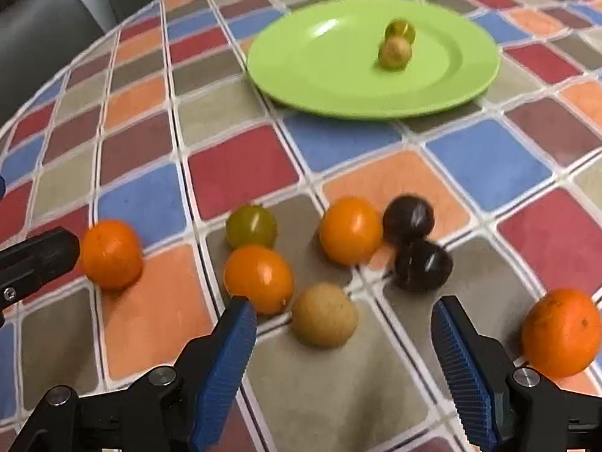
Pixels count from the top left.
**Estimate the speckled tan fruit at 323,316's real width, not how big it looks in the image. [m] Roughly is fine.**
Close to 0.03 m.

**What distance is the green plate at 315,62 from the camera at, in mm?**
Close to 316 mm.

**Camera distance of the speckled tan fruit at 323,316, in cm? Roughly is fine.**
About 15 cm from the camera.

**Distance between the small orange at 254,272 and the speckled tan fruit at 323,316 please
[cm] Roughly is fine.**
My estimate is 4 cm.

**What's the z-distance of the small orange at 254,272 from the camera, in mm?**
About 166 mm.

